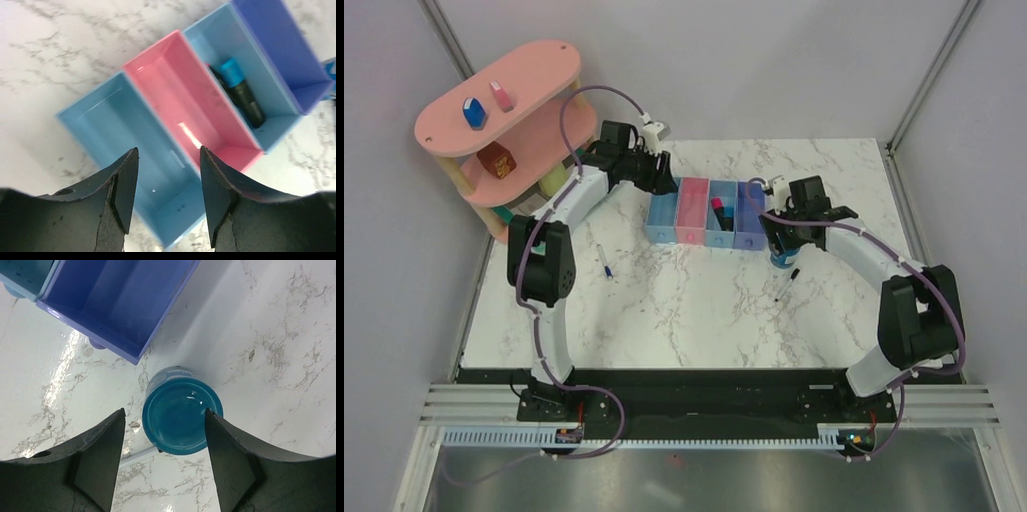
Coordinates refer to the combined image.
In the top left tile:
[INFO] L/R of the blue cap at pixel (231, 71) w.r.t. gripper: right
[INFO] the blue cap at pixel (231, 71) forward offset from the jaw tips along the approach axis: 15.3cm
